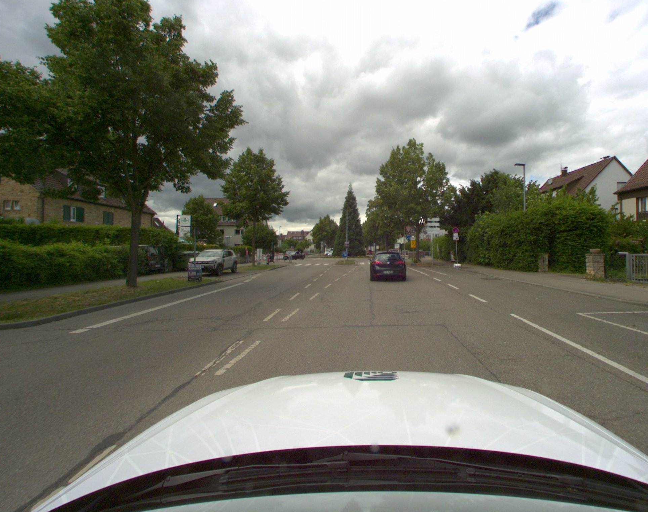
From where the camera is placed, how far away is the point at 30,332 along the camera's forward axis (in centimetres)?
737

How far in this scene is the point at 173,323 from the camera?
7516 millimetres

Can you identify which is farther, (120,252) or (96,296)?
(120,252)

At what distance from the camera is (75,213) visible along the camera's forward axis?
3462 centimetres

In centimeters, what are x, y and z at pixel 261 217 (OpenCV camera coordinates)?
(-532, -343, 2979)

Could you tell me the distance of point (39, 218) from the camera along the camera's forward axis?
3113cm

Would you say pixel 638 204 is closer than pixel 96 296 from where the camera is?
No

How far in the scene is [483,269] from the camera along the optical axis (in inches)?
783

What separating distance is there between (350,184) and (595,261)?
45.7 m

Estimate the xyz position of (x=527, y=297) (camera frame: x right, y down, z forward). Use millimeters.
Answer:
(6166, 1249, 9120)

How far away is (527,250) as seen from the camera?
1661 cm

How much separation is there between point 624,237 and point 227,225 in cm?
6313

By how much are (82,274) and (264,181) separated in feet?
48.3

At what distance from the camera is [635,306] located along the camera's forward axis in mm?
7094

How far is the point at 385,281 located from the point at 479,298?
19.8 ft

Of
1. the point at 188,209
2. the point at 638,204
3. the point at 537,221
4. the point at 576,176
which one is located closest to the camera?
the point at 537,221

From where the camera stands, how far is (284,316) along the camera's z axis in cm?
784

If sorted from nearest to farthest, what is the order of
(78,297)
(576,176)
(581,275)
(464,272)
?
(78,297)
(581,275)
(464,272)
(576,176)

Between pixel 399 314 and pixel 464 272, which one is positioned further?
pixel 464 272

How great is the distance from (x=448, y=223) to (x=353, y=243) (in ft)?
87.1

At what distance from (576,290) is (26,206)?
39.6m

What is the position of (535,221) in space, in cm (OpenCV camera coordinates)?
(1125, -182, 1588)

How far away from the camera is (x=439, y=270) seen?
69.4ft
